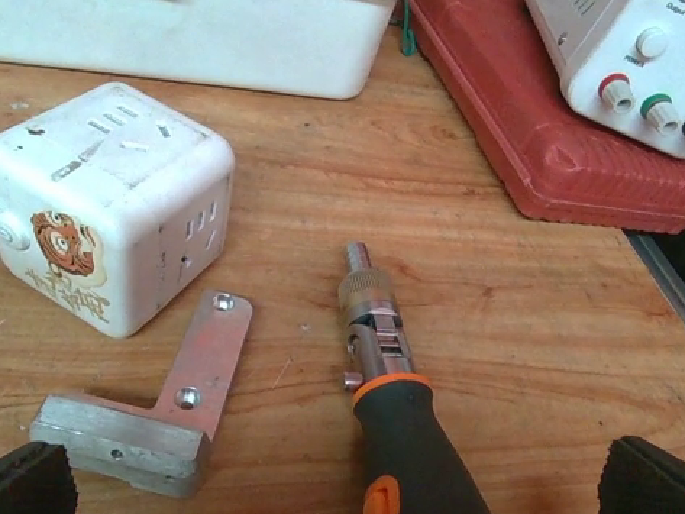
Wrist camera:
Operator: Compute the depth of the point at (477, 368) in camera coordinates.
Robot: 221 millimetres
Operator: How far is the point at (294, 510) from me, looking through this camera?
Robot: 164 millimetres
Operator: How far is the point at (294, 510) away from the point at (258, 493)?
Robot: 12 millimetres
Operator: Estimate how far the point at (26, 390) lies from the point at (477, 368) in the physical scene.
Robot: 159 millimetres
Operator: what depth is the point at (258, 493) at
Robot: 165 millimetres
